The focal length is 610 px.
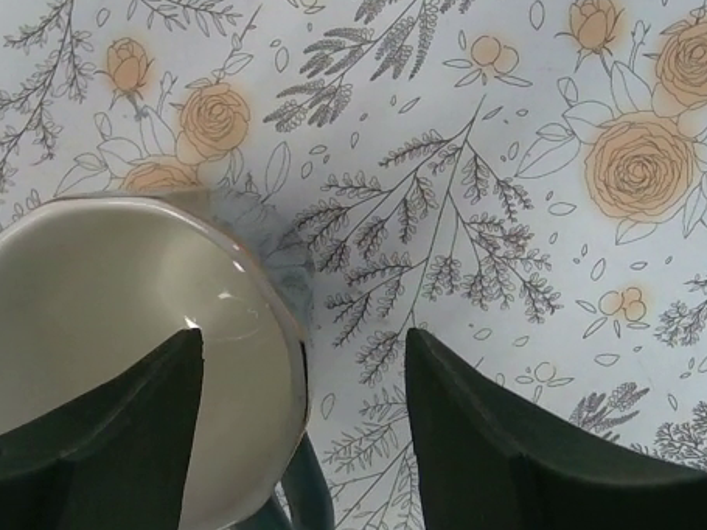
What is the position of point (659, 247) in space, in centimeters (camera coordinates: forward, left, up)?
(23.8, -11.5, 0.6)

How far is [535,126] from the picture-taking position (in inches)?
9.08

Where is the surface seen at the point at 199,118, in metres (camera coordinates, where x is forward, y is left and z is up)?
(0.232, 0.059, 0.056)

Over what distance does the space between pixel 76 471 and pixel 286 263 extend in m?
0.174

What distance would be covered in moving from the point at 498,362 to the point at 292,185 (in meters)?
0.107

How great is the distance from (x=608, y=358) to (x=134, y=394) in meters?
0.201

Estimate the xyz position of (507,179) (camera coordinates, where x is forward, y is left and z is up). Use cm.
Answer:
(23.4, -5.7, 3.2)

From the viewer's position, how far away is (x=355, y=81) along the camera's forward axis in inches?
9.00

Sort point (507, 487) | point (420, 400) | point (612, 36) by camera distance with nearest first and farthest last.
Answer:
1. point (507, 487)
2. point (420, 400)
3. point (612, 36)

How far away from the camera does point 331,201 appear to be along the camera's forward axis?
237 mm

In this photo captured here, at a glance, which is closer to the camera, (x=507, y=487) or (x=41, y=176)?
(x=507, y=487)

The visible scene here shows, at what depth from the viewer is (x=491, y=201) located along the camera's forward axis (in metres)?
0.236

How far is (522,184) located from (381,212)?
54 mm

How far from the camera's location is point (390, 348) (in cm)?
24.7

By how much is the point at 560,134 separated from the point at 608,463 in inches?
7.02

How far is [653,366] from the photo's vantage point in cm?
24.7

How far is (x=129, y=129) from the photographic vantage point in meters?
0.233

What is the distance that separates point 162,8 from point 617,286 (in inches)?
7.99

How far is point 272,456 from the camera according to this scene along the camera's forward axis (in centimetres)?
13.7

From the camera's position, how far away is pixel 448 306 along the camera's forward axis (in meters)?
0.244

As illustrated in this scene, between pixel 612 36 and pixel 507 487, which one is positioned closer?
pixel 507 487

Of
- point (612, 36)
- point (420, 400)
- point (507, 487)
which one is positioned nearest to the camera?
point (507, 487)

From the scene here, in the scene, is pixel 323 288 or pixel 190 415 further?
pixel 323 288
